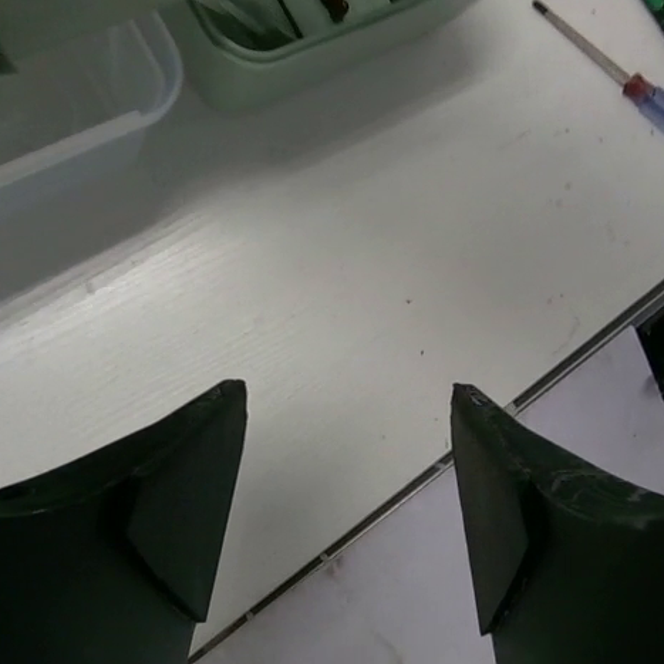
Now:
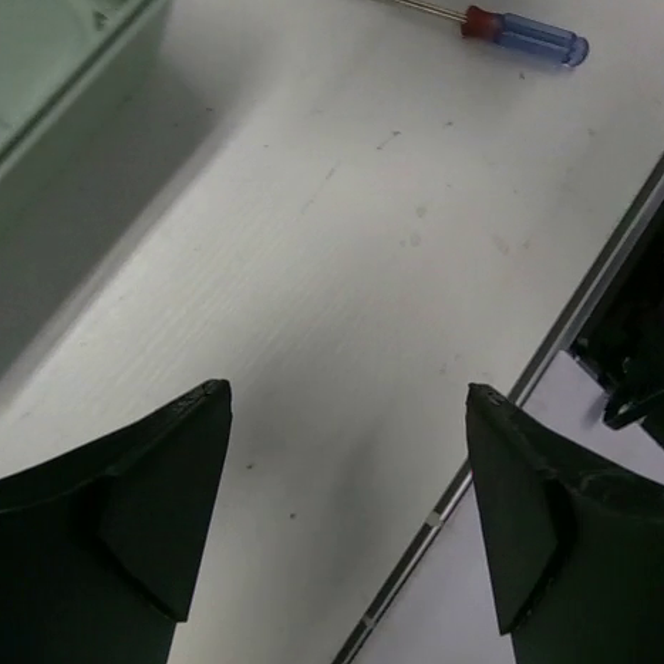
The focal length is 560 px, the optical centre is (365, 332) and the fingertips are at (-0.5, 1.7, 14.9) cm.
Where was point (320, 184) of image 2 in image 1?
[515, 138]
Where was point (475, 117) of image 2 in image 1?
[618, 144]
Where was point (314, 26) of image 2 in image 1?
[540, 44]
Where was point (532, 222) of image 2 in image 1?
[634, 228]
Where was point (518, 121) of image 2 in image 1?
[643, 159]
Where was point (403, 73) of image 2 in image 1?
[582, 96]
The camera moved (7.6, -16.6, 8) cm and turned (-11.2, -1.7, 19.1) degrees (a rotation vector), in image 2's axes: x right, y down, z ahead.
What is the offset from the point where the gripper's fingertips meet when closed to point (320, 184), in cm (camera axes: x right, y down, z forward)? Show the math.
Same point in image 1: (515, 138)
Lens distortion: small
Corrected for the turn = (515, 138) rotated by (11.2, 1.7, -19.1) degrees = (450, -43)
Disparity in y = -43 - 184 = -227 px
Pixels from centre = -43 - 332 = -375 px
Depth = (focal length × move down - pixels from centre × move ahead) / disparity = (560 × (-16.6) - (-375) × 8) / (-227) = (-9296 - (-3000)) / (-227) = -6296 / (-227) = 27.7 cm
Right of the camera = (x - centre x) × depth / focal length = (320 - 365) × 27.7 / 560 = -2.2 cm
Down from the camera = (y - centre y) × depth / focal length = (184 - 332) × 27.7 / 560 = -7.3 cm
From the fingertips = (right, down, depth) - fingertips = (-2.2, -7.3, 27.7) - (-0.5, 1.7, 14.9) = (-1.7, -9.0, 12.8) cm
Between the fingers? no
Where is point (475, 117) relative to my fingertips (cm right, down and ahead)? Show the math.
Same point in image 1: (618, 144)
Lens distortion: small
Corrected for the turn = (618, 144) rotated by (11.2, 1.7, -19.1) degrees = (562, -78)
Disparity in y = -78 - 117 = -195 px
Pixels from centre = -78 - 332 = -410 px
Depth = (focal length × move down - pixels from centre × move ahead) / disparity = (560 × (-16.6) - (-410) × 8) / (-195) = (-9296 - (-3280)) / (-195) = -6016 / (-195) = 30.9 cm
Right of the camera = (x - centre x) × depth / focal length = (475 - 365) × 30.9 / 560 = 6.1 cm
Down from the camera = (y - centre y) × depth / focal length = (117 - 332) × 30.9 / 560 = -11.9 cm
From the fingertips = (right, down, depth) - fingertips = (6.1, -11.9, 30.9) - (-0.5, 1.7, 14.9) = (6.6, -13.6, 16.0) cm
Between the fingers? no
